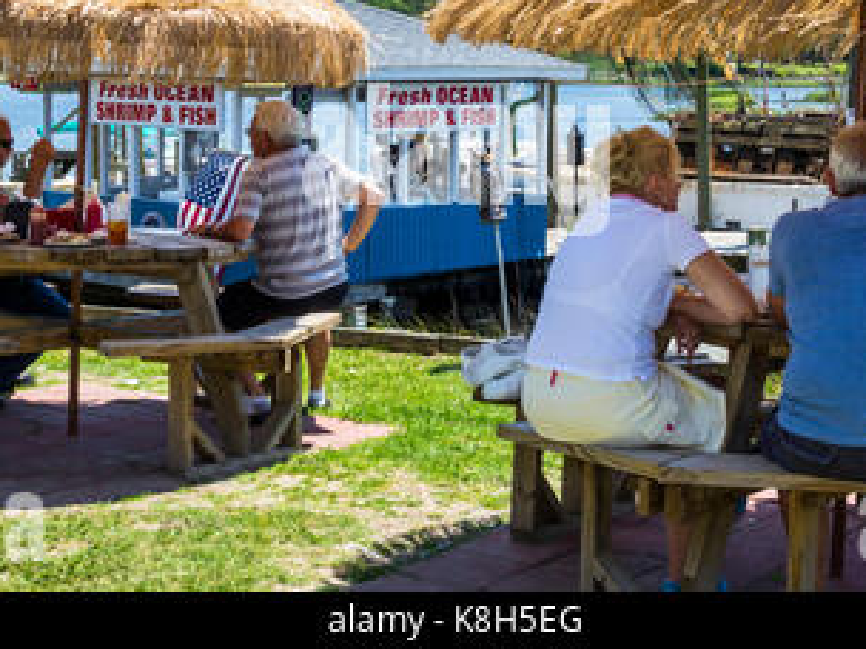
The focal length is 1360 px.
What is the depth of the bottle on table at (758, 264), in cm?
435.5
